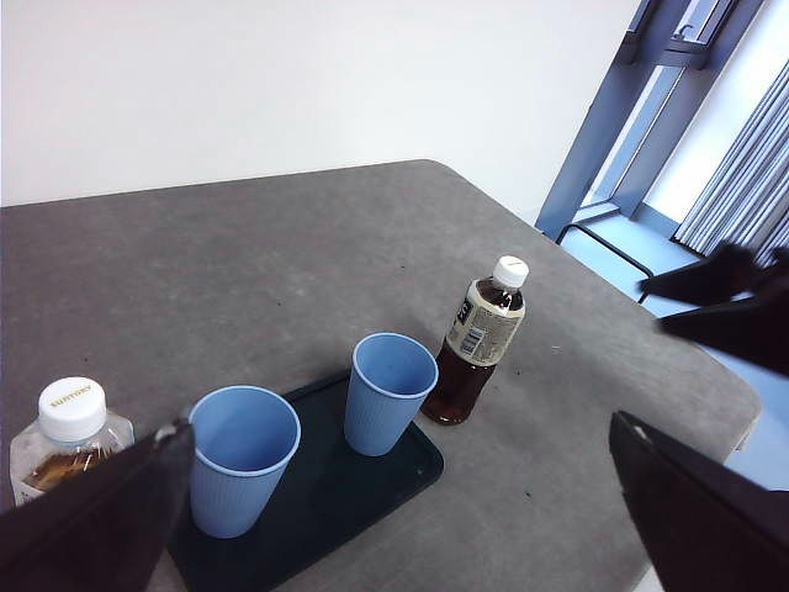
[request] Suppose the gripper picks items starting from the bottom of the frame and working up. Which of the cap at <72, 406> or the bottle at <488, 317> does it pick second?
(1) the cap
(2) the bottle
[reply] (2)
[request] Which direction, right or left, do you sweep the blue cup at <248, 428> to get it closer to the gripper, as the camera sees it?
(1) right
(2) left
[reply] (1)
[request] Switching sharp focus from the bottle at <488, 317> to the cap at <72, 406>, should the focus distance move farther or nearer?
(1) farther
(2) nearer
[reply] (2)
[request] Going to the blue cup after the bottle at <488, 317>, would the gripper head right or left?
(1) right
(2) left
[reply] (2)
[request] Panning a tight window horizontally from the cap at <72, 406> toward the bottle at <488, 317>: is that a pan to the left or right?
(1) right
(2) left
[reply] (1)
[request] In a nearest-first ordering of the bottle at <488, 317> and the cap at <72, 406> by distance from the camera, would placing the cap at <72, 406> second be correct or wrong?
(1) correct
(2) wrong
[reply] (2)
